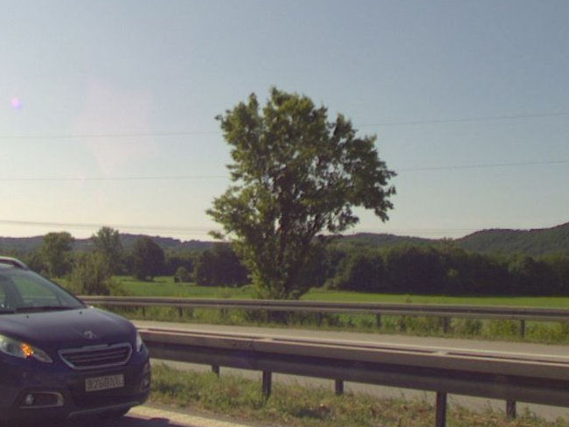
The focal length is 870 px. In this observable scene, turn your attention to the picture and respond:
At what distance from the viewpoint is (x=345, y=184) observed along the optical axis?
31959 millimetres

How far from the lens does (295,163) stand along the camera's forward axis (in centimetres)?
3186

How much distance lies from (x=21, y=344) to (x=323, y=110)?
2660 cm

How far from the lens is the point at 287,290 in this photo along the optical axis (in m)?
32.8

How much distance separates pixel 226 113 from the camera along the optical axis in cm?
3387

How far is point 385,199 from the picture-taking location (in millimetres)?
31273

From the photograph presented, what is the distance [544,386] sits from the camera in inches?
261

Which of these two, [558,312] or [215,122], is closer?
[558,312]

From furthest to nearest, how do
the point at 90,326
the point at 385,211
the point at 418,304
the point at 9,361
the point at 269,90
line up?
the point at 269,90 → the point at 385,211 → the point at 418,304 → the point at 90,326 → the point at 9,361

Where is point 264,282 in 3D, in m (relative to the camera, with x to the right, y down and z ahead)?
(-0.81, 2.49, 32.81)

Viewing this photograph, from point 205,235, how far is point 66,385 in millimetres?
26083

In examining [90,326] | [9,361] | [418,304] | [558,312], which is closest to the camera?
[9,361]

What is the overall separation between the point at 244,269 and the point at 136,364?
26942mm

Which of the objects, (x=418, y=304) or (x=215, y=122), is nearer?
(x=418, y=304)

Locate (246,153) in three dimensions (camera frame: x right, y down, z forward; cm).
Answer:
(-142, -213, 3225)

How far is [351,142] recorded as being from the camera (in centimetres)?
3251

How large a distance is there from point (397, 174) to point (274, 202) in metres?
4.37

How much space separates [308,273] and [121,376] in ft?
83.3

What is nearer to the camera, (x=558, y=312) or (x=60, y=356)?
(x=60, y=356)

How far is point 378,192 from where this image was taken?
31.7 meters

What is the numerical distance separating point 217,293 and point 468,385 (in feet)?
91.0

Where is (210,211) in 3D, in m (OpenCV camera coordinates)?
(-2.77, -0.09, 32.23)

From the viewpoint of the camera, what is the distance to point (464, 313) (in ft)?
72.2
